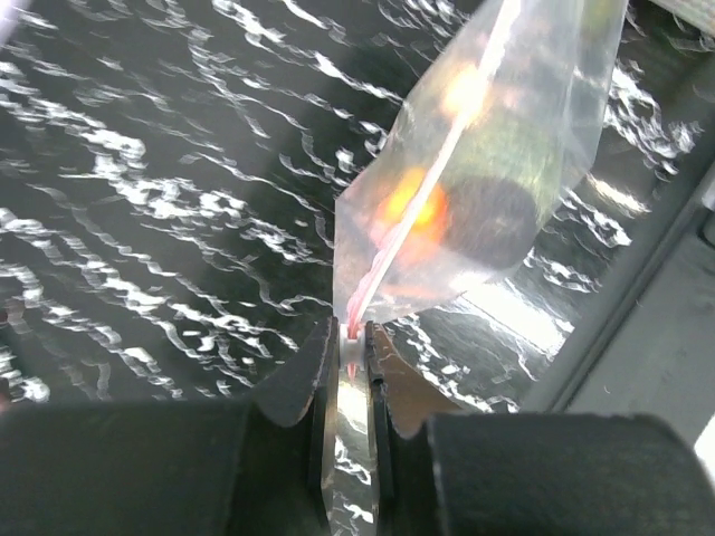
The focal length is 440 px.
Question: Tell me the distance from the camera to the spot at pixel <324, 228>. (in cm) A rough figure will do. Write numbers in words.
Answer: Forty-six centimetres

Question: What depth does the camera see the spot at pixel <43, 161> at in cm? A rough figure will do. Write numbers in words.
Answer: Forty-eight centimetres

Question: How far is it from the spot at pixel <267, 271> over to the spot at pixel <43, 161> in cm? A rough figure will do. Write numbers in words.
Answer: Twenty-nine centimetres

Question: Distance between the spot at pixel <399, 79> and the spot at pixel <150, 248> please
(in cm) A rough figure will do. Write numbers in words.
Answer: Thirty-two centimetres

